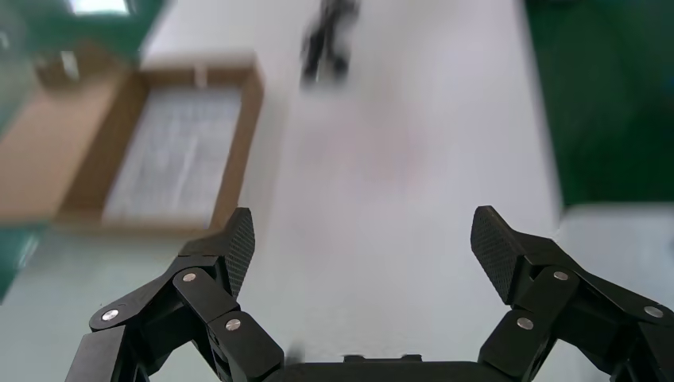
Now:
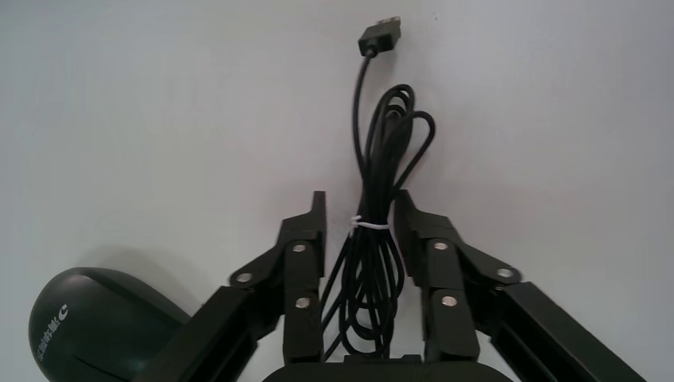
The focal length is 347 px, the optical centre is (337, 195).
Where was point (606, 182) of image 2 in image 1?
out of view
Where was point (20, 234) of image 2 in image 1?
out of view
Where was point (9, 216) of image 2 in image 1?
out of view
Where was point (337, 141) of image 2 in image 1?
out of view
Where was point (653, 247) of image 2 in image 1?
out of view
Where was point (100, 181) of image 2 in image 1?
out of view
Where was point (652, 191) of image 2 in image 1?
out of view
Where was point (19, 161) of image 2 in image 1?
out of view
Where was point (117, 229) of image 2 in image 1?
out of view
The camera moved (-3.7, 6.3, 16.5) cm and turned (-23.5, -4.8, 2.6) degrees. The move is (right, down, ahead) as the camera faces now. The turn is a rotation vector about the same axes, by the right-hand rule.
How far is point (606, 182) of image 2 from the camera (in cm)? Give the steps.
Same point in image 1: out of view, so can't triangulate
Estimated depth ≈ 15.9 cm
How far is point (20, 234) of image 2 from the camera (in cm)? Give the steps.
Same point in image 1: out of view, so can't triangulate
Estimated depth ≈ 23.1 cm
